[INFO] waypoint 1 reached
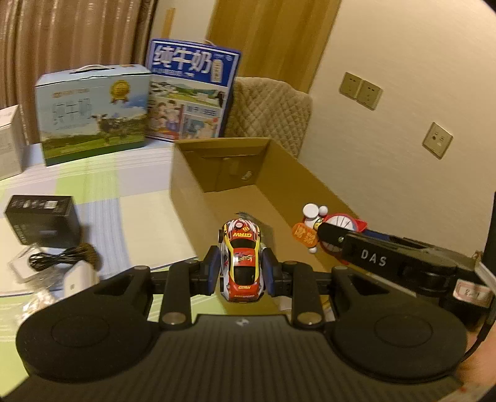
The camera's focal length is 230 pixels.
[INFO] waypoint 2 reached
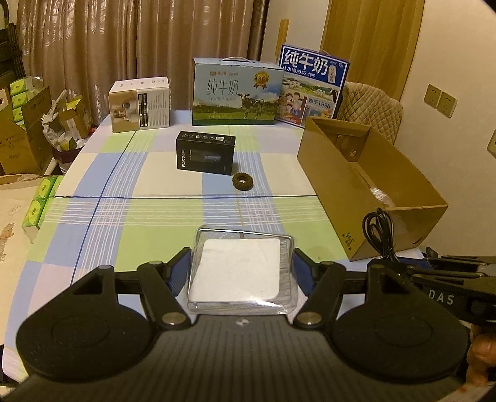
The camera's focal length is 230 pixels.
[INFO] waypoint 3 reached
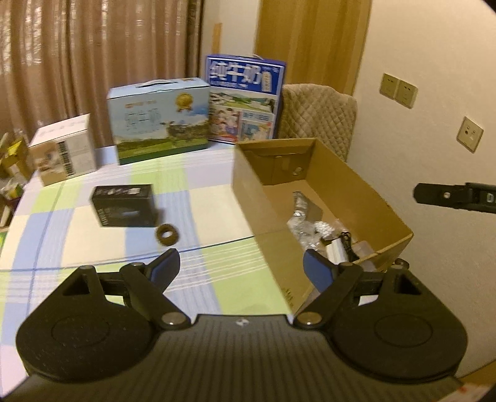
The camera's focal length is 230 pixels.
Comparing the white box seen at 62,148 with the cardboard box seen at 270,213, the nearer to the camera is the cardboard box.
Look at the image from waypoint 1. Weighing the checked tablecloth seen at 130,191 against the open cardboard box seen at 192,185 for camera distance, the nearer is the open cardboard box.
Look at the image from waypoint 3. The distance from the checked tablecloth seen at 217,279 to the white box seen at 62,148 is 51.9 centimeters.
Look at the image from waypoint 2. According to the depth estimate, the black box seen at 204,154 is 49.4 centimeters from the camera.
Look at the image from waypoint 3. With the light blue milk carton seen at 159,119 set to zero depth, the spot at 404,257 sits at 20.8 centimeters.
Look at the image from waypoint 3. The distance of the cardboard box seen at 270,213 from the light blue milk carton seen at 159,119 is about 41.7 centimeters.
